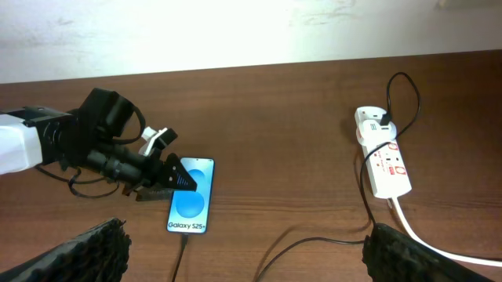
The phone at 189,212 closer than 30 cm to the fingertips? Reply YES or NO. NO
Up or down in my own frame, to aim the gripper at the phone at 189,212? down
